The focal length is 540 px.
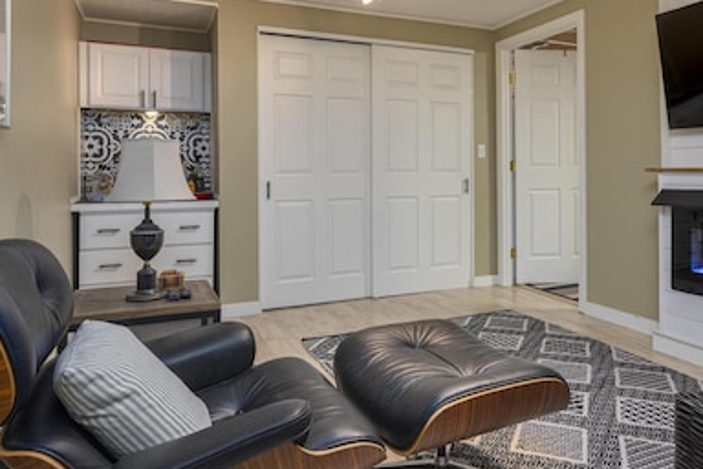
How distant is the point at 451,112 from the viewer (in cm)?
487

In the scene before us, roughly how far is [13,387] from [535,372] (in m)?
1.32

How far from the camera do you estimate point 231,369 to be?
76.1 inches

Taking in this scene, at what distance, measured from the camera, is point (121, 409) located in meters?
1.20

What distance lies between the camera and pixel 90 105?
14.3ft

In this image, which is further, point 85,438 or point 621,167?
point 621,167

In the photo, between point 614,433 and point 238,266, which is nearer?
point 614,433

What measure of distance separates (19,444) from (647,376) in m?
2.77

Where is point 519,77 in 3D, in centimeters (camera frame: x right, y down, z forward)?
(159, -148, 487)

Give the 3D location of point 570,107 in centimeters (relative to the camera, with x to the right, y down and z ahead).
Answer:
(214, -124, 499)

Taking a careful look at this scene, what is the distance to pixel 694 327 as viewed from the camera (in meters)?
2.94

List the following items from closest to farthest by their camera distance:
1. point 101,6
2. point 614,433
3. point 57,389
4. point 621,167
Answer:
point 57,389
point 614,433
point 621,167
point 101,6

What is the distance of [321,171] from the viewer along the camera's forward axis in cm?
455

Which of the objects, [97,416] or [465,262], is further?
[465,262]

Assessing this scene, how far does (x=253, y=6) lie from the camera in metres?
4.21

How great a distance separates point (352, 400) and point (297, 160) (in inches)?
113

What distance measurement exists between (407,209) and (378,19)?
167 centimetres

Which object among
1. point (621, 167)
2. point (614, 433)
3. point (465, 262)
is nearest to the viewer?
point (614, 433)

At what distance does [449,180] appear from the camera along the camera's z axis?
16.1 feet

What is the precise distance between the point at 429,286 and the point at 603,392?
2414 mm

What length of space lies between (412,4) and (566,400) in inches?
139

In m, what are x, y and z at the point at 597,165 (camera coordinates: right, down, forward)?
(1.84, -0.51, 3.81)

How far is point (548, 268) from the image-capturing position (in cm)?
510
